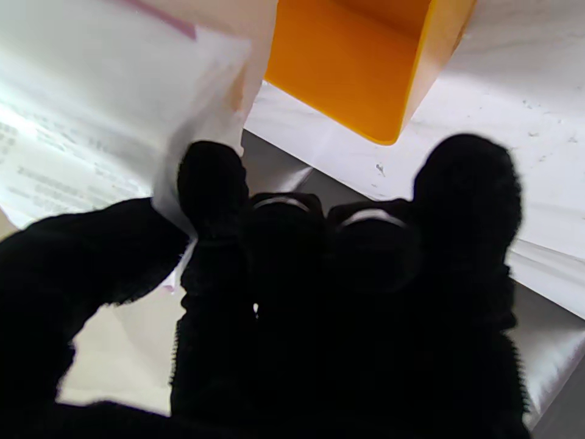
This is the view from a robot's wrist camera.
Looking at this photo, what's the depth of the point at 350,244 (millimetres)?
68 mm
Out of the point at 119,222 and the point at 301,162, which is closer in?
The point at 119,222
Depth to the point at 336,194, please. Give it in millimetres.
487 mm
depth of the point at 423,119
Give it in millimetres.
232 mm
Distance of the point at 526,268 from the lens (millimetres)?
332 mm
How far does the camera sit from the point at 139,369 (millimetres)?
459 mm
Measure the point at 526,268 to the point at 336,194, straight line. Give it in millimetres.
247 mm
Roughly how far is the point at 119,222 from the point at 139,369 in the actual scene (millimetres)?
467 mm
